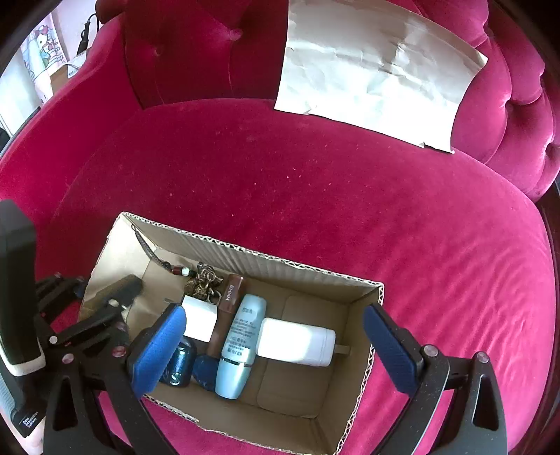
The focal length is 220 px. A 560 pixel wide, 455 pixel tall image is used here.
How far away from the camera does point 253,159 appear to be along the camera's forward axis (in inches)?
9.63

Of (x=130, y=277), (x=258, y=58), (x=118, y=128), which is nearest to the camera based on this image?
(x=130, y=277)

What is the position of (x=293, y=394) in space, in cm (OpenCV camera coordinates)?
(1.3, 12.4, 14.4)

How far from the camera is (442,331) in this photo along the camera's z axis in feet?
0.511

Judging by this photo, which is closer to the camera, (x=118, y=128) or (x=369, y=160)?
(x=369, y=160)

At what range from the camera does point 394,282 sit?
0.181 metres

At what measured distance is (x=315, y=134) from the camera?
260mm

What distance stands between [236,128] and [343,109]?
0.163m

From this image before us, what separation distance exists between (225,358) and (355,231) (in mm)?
162

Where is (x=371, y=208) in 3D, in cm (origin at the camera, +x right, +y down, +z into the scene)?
(10.1, -3.7, 21.2)

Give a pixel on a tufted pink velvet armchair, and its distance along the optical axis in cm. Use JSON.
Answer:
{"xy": [315, 196], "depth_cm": 21.9}

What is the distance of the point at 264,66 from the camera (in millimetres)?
273

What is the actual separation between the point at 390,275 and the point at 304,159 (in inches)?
6.33

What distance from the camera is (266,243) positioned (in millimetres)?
200

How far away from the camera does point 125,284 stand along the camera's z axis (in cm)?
14.9

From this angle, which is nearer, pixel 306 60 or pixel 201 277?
pixel 201 277

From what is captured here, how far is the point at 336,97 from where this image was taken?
266mm

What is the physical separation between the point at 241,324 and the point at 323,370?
7.8cm
